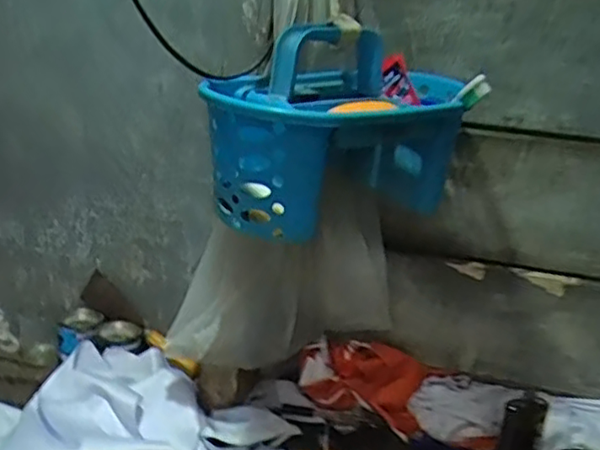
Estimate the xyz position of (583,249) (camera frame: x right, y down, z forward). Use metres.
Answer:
(0.283, 0.025, 0.635)

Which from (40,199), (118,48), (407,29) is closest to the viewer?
(407,29)

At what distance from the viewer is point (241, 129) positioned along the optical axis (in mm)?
455

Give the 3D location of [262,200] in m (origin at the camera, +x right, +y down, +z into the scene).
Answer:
(-0.028, -0.018, 0.483)

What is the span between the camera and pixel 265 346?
64.0 centimetres

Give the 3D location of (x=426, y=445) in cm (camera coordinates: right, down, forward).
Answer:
(13.4, 23.3, 67.4)

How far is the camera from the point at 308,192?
19.03 inches

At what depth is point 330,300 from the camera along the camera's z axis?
0.67 m

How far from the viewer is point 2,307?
2.568ft

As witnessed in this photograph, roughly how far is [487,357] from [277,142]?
0.38 m

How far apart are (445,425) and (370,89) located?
37.3 centimetres

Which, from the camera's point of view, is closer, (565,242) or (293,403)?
(565,242)

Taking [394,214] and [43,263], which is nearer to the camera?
[394,214]

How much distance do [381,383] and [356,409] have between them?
0.04 metres

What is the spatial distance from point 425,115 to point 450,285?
0.768 feet

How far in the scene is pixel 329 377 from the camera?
2.299ft

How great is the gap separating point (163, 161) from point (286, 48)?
0.24 meters

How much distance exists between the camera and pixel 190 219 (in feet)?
2.31

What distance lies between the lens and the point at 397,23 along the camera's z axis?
593 millimetres

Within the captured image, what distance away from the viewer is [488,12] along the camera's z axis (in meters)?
0.55

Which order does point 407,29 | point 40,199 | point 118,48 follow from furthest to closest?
point 40,199, point 118,48, point 407,29

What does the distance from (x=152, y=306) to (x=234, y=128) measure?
348mm
